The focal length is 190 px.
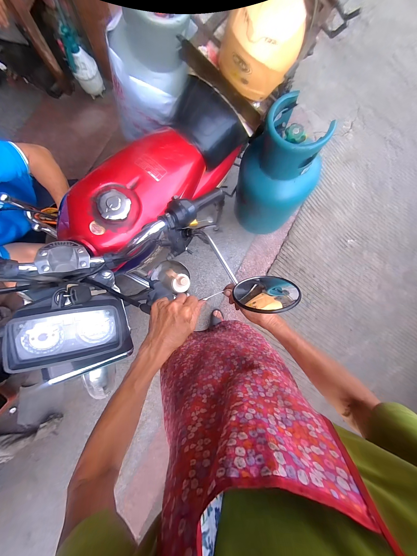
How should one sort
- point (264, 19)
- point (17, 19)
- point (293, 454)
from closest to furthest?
point (293, 454) < point (264, 19) < point (17, 19)

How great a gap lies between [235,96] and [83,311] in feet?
2.355

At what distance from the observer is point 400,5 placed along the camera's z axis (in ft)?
4.451

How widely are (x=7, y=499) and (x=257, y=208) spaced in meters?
2.038

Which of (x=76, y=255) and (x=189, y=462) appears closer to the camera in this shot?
(x=189, y=462)

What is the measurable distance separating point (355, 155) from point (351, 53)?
0.800 meters

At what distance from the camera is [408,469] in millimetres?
168

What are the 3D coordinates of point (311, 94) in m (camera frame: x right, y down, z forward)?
(0.783, -1.389, 1.470)

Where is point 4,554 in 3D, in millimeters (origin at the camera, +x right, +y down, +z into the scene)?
(-1095, 1479, 1039)

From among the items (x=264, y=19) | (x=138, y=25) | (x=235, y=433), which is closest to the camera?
(x=235, y=433)

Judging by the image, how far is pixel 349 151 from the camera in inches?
54.84

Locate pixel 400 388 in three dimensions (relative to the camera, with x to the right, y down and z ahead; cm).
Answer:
(144.3, 83.0, 145.6)

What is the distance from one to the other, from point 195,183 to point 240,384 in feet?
1.954

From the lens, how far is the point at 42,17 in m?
1.026

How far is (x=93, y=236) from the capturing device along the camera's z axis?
45.6cm

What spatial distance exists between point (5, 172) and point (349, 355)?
215.4cm

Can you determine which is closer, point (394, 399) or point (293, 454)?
point (293, 454)

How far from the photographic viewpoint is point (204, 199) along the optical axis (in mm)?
458

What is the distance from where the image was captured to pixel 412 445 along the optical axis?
197 mm

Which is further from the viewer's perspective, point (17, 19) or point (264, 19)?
point (17, 19)

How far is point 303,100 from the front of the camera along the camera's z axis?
1479 mm

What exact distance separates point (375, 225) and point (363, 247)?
189 millimetres

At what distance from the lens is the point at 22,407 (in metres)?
1.099
